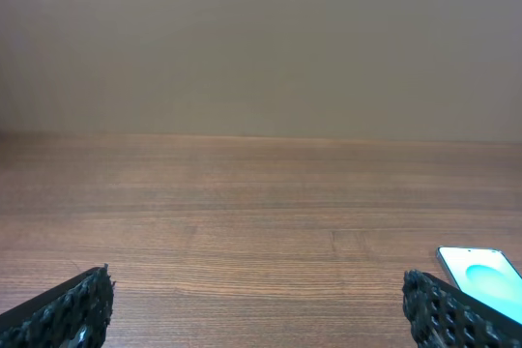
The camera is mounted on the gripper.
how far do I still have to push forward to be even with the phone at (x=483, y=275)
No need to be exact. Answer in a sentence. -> It's 17cm.
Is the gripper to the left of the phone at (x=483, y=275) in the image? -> yes
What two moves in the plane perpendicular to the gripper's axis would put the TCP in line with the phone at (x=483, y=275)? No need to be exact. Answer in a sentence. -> It's 22cm to the right and 16cm down.
